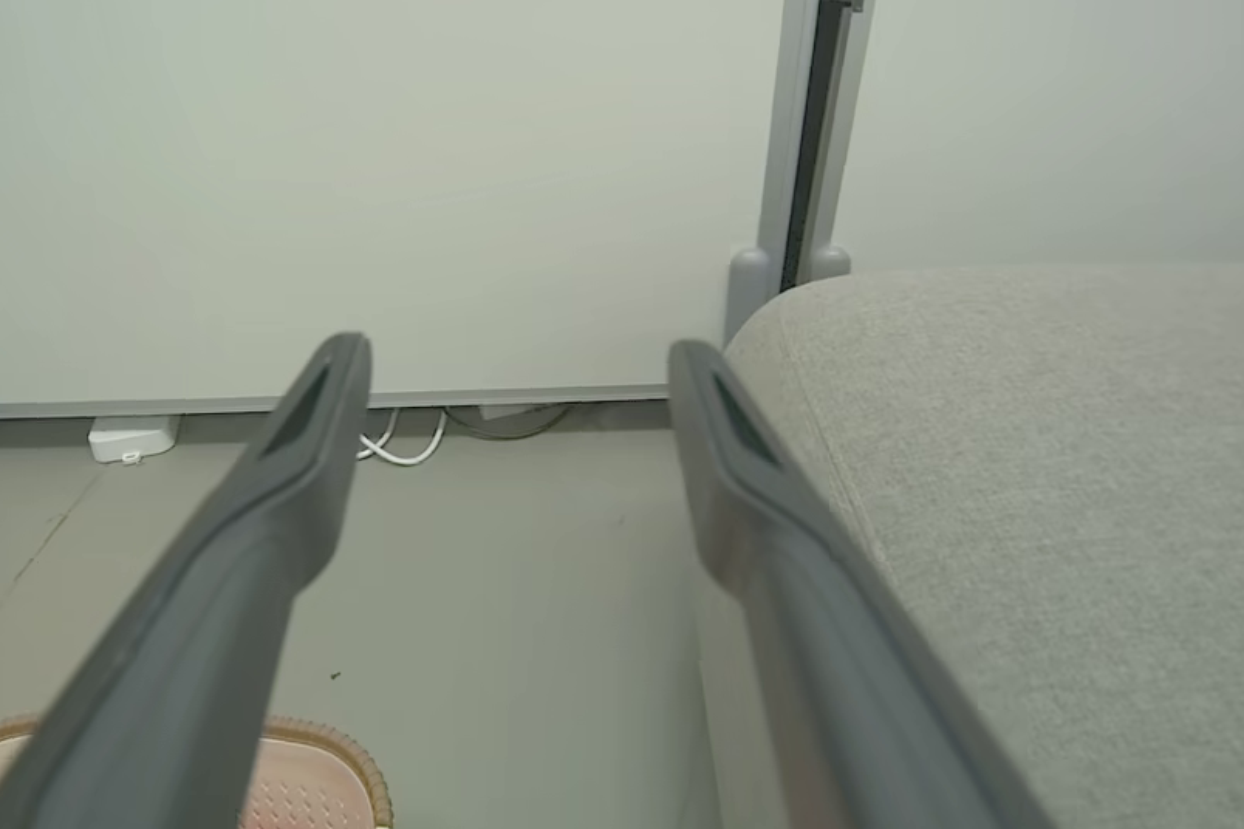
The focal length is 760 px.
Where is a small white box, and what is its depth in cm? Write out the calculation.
Location: (130, 436)
Edges: (88, 440), (174, 440)
Span in the image = 174 − 88 = 86 px
Actual span ≈ 9.6 cm
Distance = focal length × actual span ÷ span in the image = 760 × 9.6 ÷ 86 = 84.8 cm
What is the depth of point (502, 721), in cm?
59.2
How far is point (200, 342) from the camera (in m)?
0.817
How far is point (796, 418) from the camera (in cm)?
38.8
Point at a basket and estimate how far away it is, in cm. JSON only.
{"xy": [316, 803], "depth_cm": 44.4}
